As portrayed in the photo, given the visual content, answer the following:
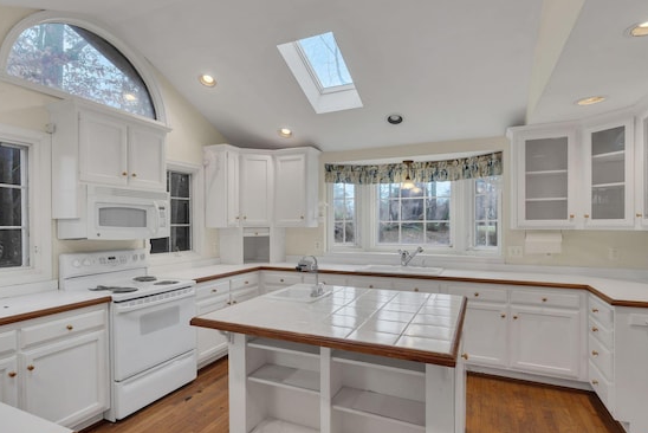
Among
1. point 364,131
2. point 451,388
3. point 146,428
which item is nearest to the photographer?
point 451,388

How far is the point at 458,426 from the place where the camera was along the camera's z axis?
181cm

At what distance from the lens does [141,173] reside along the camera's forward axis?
3041 millimetres

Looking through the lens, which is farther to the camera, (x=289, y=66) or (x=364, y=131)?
(x=364, y=131)

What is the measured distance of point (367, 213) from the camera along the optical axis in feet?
15.1

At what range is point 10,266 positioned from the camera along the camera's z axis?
245cm

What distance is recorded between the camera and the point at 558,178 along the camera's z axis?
133 inches

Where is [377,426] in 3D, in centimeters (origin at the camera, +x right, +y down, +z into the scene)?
(28, 109, 191)

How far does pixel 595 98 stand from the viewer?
2.72 m

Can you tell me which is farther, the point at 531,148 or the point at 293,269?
the point at 293,269

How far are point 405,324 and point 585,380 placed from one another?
216 cm

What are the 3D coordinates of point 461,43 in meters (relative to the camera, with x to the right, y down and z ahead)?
(1.01, -1.28, 2.81)

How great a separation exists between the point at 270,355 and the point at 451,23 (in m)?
2.55

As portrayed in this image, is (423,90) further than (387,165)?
No

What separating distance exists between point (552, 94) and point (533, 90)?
1.43 feet

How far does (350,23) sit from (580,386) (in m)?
3.39

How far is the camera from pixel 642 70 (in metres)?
2.24

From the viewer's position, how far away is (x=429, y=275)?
3.43 m

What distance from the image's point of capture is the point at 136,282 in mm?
2996

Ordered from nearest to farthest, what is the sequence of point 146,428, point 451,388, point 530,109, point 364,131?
point 451,388 < point 146,428 < point 530,109 < point 364,131

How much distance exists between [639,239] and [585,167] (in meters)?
0.79

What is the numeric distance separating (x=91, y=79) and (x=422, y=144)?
326cm

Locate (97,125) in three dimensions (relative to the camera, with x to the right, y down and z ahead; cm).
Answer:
(-170, -68, 270)
